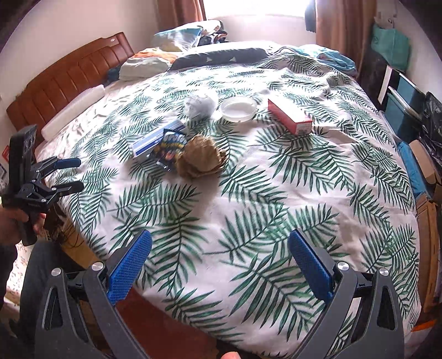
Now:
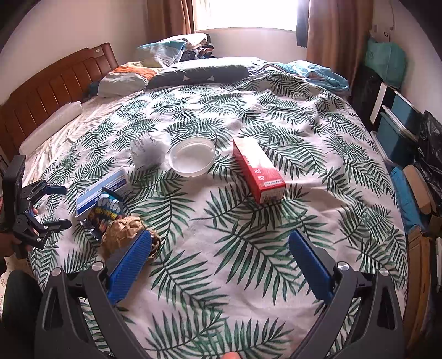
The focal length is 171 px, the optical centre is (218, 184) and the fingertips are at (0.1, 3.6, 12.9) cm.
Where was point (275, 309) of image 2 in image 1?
[322, 197]
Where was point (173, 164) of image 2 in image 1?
[224, 113]
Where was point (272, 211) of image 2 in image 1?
[304, 140]
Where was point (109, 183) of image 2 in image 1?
[169, 128]
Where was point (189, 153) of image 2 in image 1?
[233, 108]
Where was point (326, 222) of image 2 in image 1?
[343, 150]
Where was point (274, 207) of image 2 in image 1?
[306, 138]
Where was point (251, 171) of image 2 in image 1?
[286, 114]
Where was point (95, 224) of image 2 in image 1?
[161, 156]
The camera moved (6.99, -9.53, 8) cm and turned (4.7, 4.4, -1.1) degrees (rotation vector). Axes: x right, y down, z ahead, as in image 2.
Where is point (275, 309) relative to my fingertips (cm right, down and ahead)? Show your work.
Same point in image 1: (322, 197)
Lens distortion: too large to triangulate
Estimated depth: about 14.2 cm
Right of the camera: about 6.2 cm
Down from the camera: about 13.9 cm
Offset = (right, down, depth) - fingertips = (6.2, 13.9, 14.2) - (0.1, 3.6, 12.9) = (6.1, 10.3, 1.3) cm
Between the fingers? no
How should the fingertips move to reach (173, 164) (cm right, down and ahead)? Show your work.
Same point in image 1: (224, 113)
Lens distortion: too large to triangulate
Estimated depth: about 31.4 cm
Right of the camera: about -8.6 cm
Down from the camera: about -3.7 cm
Offset = (right, down, depth) - fingertips = (-8.6, -3.7, 31.4) - (0.1, 3.6, 12.9) = (-8.7, -7.3, 18.5) cm
Between the fingers? no
